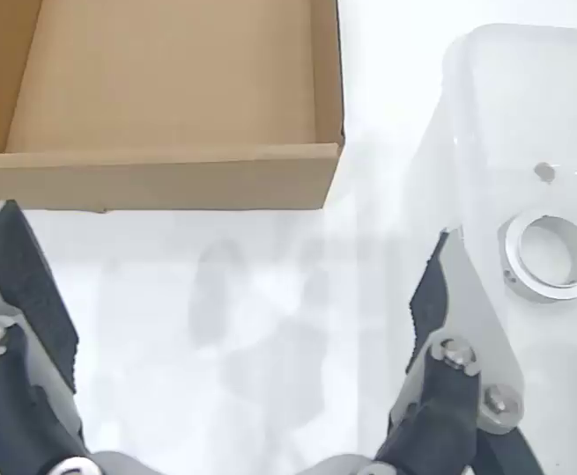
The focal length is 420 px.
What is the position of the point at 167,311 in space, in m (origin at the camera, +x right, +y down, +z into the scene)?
(-0.066, 0.042, 0.230)

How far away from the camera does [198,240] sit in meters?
0.242

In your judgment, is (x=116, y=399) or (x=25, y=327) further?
(x=116, y=399)

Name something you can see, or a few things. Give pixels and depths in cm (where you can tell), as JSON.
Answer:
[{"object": "silver ring", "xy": [547, 253]}, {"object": "clear plastic tray", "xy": [468, 49]}, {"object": "open cardboard box", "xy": [118, 179], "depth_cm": 19.5}]

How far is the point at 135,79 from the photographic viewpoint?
0.269 metres

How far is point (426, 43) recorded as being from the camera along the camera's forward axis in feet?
0.944

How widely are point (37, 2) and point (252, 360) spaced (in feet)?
0.989

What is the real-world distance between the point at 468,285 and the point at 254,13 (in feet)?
0.828

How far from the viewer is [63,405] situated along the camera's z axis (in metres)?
0.083

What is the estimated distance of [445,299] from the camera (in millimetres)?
106

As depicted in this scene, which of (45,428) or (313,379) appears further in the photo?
(313,379)

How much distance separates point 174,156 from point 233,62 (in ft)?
0.415

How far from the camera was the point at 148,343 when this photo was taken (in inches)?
8.82

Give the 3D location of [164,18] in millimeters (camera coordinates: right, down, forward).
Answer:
(-87, -158, 284)

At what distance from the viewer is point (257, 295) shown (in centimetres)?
23.5

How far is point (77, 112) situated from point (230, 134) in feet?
0.352

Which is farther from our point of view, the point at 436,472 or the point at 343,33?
the point at 343,33

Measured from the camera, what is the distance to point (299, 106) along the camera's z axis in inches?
10.49
